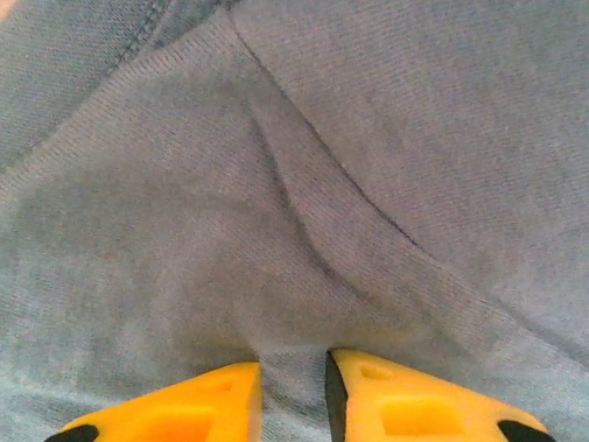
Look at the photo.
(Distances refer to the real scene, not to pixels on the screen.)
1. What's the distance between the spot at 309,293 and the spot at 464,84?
about 4.5 cm
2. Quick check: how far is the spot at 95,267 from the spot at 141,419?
about 3.1 cm
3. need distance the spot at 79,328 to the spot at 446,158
about 7.7 cm
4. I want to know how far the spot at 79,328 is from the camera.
about 9.3 cm
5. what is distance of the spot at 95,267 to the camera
about 8.8 cm
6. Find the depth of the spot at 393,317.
about 8.7 cm
